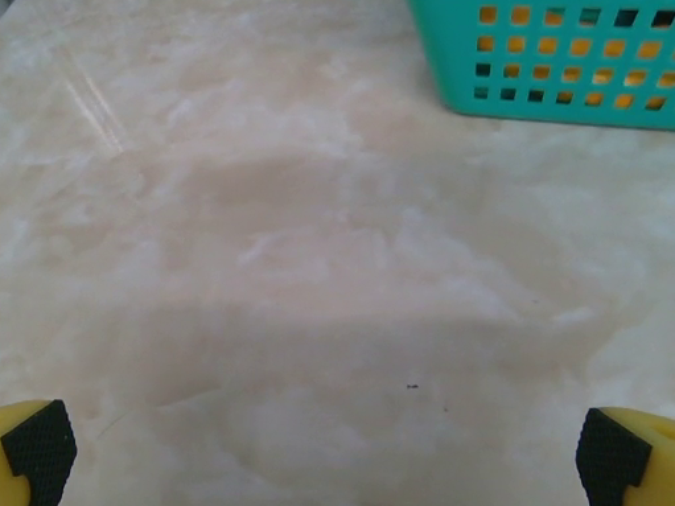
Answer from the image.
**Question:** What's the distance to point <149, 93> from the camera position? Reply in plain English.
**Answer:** Roughly 0.284 meters.

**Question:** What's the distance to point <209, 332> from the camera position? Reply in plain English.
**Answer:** Roughly 0.191 meters.

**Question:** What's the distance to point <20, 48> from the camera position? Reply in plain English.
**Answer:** Roughly 0.337 meters.

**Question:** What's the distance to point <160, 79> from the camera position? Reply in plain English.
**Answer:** Roughly 0.289 meters.

